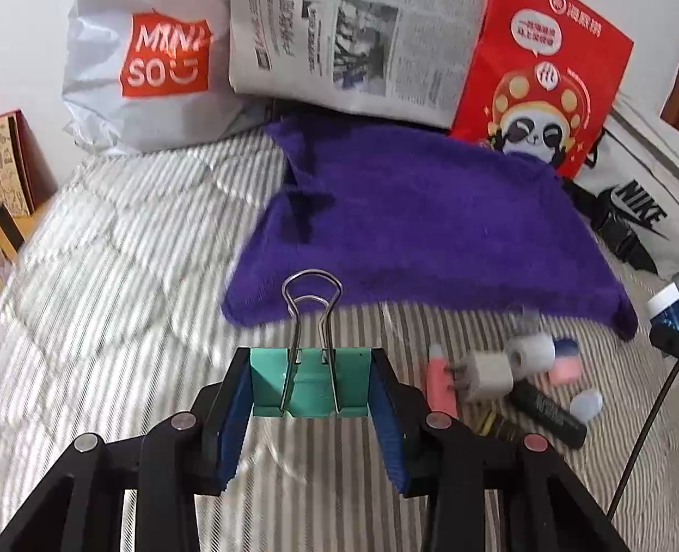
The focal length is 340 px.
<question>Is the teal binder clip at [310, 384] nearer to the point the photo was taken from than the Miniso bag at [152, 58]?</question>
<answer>yes</answer>
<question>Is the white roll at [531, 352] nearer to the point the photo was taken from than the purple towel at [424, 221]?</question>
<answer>yes</answer>
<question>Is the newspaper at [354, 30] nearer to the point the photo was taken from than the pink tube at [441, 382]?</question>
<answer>no</answer>
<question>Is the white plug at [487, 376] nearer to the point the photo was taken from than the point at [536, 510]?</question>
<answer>no</answer>
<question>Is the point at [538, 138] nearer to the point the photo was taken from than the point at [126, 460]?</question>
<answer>no</answer>
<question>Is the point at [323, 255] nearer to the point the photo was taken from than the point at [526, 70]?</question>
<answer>yes</answer>
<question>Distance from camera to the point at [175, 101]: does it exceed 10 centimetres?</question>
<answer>yes</answer>
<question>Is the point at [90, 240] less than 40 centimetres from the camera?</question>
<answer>yes</answer>
